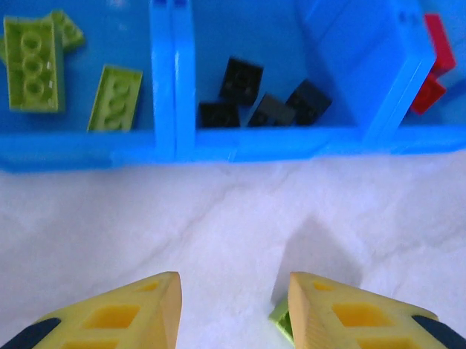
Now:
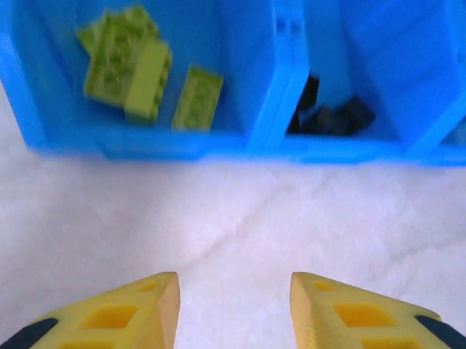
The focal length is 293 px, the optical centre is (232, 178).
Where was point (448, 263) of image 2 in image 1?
[448, 261]
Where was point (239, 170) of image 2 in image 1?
[182, 170]
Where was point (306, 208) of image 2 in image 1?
[262, 207]
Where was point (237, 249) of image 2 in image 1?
[181, 256]
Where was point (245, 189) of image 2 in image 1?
[189, 190]
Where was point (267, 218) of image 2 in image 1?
[215, 220]
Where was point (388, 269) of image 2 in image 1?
[370, 272]
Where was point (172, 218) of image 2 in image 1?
[105, 226]
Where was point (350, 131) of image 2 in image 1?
[303, 117]
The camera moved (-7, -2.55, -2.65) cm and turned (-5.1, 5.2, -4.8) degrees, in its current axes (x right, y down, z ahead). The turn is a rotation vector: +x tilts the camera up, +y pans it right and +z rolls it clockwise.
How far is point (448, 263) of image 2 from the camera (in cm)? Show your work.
Match in image 1: (448, 261)
Lens distortion: small
Without the rotation = (448, 261) rotated by (5.1, -5.2, 4.8) degrees = (399, 245)
Parallax in x = 399 − 448 = -49 px
Pixels from centre = 399 − 232 = 167 px
Depth = (focal length × move right − pixels from centre × move ahead) / parallax = (293 × (-7) − 167 × (-2.65)) / (-49) = (-2051 − (-442.55)) / (-49) = -1608.45 / (-49) = 32.8 cm
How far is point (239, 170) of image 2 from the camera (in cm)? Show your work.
Match in image 1: (182, 170)
Lens distortion: small
Without the rotation = (182, 170) rotated by (5.1, -5.2, 4.8) degrees = (156, 138)
Parallax in x = 156 − 239 = -83 px
Pixels from centre = 156 − 232 = -76 px
Depth = (focal length × move right − pixels from centre × move ahead) / parallax = (293 × (-7) − (-76) × (-2.65)) / (-83) = (-2051 − 201.4) / (-83) = -2252.4 / (-83) = 27.1 cm
